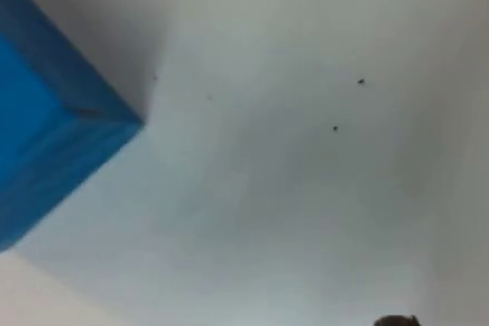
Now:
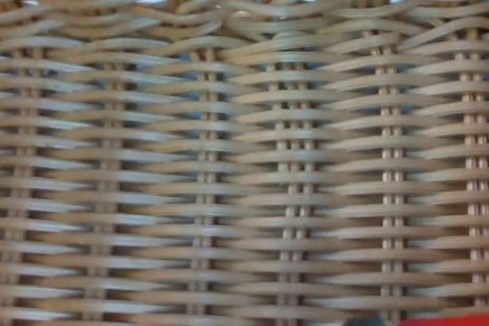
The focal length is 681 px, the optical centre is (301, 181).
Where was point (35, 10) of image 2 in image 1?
out of view
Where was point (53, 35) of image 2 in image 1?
out of view
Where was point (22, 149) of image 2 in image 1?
out of view
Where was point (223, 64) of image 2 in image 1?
out of view
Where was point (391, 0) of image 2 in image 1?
out of view
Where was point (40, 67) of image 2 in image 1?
out of view
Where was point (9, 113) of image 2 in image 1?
out of view
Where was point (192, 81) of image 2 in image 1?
out of view
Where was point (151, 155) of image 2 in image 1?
out of view
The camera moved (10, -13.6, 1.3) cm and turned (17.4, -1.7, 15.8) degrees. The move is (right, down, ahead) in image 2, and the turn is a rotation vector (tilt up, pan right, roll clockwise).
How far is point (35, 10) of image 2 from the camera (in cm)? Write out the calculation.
Match in image 1: out of view, so can't triangulate
Depth by eye ≈ 18.1 cm
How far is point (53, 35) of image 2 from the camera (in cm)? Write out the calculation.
Match in image 1: out of view, so can't triangulate
Depth by eye ≈ 18.7 cm
